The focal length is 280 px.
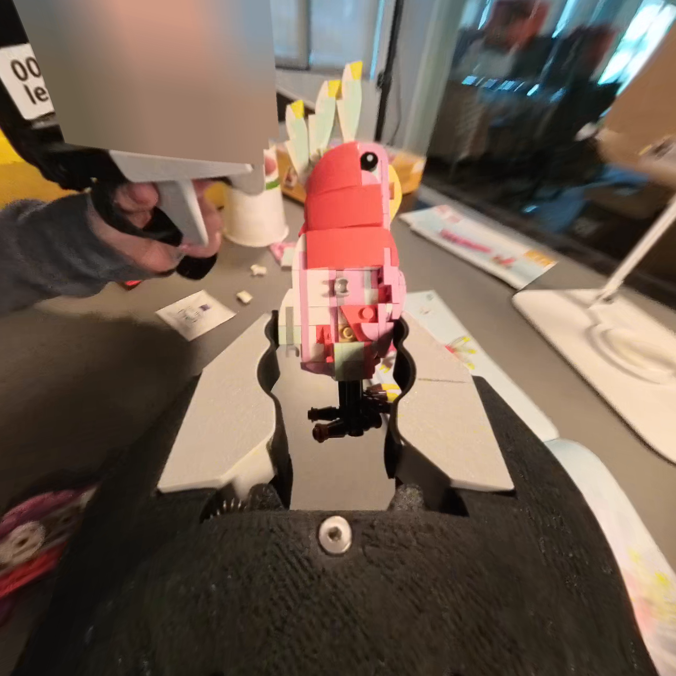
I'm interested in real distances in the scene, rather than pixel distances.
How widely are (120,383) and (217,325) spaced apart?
0.289 feet

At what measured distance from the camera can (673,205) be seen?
0.266 meters

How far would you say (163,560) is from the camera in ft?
0.155

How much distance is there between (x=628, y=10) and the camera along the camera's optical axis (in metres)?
3.349

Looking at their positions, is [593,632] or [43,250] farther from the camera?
[43,250]

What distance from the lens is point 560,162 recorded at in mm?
3120

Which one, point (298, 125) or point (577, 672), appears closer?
point (577, 672)

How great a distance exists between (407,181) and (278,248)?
1.181 ft

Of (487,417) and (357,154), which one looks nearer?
(487,417)

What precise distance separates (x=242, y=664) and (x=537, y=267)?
1.694 ft

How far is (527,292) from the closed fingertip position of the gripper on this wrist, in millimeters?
330

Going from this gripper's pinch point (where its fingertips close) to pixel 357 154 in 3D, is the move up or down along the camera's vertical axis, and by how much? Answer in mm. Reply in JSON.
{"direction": "up", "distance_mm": 61}

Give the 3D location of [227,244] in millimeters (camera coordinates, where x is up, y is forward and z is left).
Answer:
(127, 383, 149)

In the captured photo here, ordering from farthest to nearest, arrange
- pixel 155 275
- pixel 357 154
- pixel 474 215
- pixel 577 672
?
1. pixel 474 215
2. pixel 155 275
3. pixel 357 154
4. pixel 577 672

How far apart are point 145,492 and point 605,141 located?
0.439 metres

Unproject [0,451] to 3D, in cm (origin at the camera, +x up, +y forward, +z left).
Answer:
(-7.1, 17.7, 21.1)

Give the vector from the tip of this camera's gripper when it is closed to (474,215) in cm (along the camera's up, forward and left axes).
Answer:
(22.7, 40.5, -26.8)

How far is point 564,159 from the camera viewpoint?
309.1 centimetres

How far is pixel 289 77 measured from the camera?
2.515 meters

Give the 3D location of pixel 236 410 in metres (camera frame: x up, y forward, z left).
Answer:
(-0.020, 0.080, 0.029)

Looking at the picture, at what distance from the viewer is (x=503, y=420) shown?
7.6cm

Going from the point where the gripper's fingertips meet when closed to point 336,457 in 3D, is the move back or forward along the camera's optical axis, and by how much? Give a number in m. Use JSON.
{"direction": "forward", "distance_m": 0.043}

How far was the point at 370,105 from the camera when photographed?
3020 millimetres

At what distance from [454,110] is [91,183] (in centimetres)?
403.5

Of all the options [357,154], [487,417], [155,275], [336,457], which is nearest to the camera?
[487,417]

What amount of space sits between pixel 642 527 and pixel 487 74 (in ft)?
13.563

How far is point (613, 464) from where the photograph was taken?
21.5 centimetres
